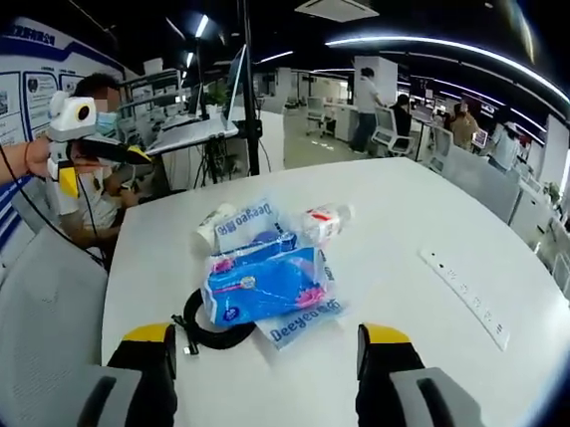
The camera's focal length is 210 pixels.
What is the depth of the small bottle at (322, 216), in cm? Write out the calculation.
Real size ≈ 6.0 cm
Opposite edges: (316, 207), (335, 235)
Apparent size = √((335 - 316)² + (235 - 207)²) = 34 px
Depth = focal length · real size / apparent size = 210 · 6.0 / 34 = 37.1 cm
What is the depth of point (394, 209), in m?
0.457
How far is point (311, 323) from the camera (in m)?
0.208
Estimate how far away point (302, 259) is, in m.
0.246
